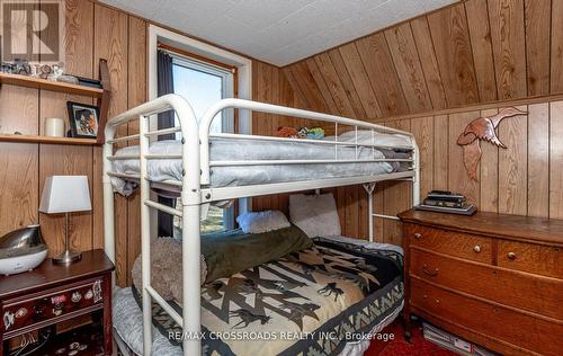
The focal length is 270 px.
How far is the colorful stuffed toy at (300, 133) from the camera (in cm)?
212.5
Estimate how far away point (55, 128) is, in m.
1.51
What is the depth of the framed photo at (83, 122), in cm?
163.4
